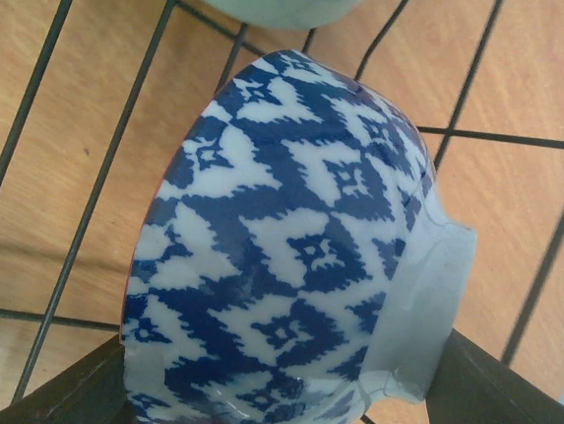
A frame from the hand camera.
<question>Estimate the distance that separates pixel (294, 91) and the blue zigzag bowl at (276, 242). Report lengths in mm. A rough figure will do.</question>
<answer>33 mm</answer>
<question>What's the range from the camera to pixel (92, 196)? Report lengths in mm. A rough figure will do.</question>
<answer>127 mm</answer>
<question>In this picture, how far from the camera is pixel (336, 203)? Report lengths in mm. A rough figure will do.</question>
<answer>71 mm</answer>
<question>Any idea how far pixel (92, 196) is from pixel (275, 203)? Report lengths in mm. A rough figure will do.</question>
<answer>84 mm</answer>
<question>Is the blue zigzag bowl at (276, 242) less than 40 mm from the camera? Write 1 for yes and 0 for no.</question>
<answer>0</answer>
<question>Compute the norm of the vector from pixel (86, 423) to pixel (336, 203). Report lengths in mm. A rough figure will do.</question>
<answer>57 mm</answer>
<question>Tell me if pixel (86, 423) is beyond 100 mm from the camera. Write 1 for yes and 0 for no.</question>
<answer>0</answer>
